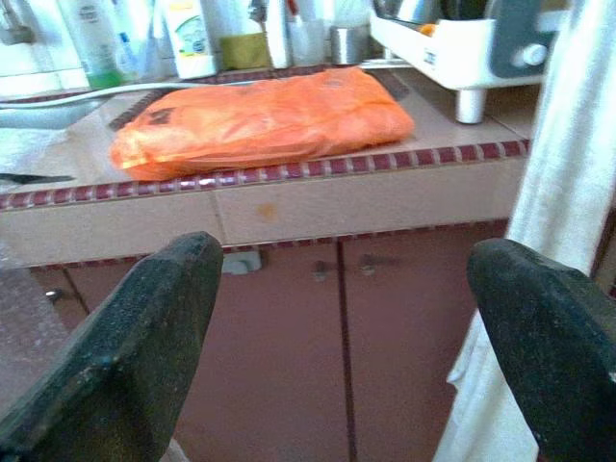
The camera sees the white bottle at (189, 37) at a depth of 0.727 m.
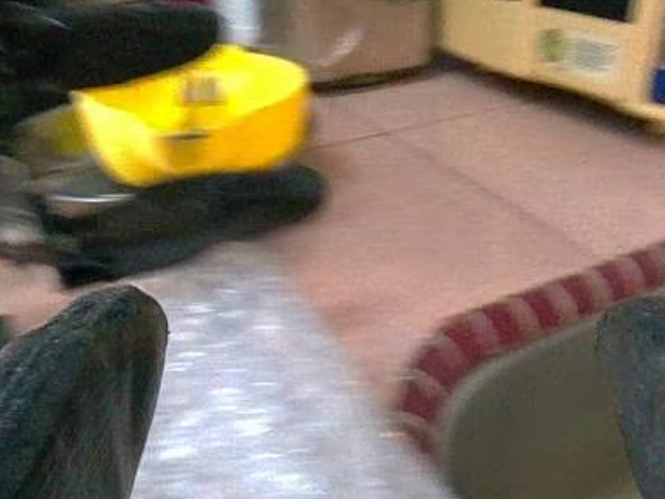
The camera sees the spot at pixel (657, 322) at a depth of 0.085 m.
